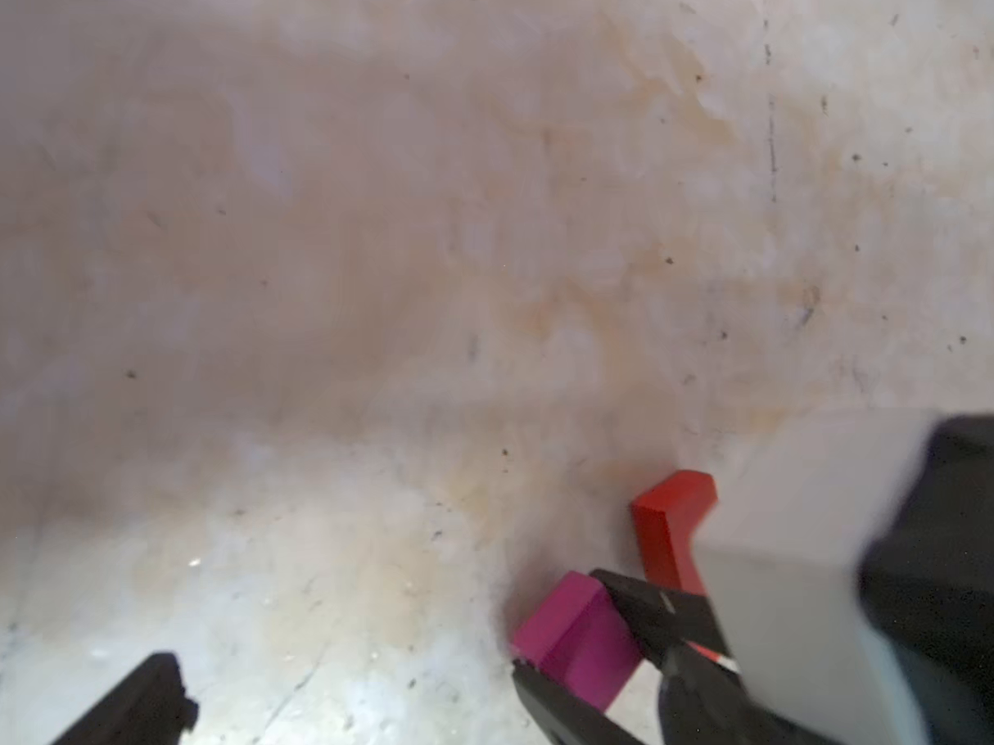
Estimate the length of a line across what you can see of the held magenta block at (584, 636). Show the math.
Physical size: about 3.5 cm
Endpoints: (539, 605), (633, 671)
Size in the image = sqrt((633 - 539)^2 + (671 - 605)^2) = 115 px
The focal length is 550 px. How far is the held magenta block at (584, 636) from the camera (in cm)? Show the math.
Depth = focal length * physical size / size in the image = 550 * 3.5 / 115 = 16.7 cm
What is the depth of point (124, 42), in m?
0.125
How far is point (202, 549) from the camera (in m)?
0.134
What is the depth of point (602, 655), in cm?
16.6
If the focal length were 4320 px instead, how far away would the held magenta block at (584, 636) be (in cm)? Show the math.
Depth = focal length * physical size / size in the image = 4320 * 3.5 / 115 = 131.5 cm
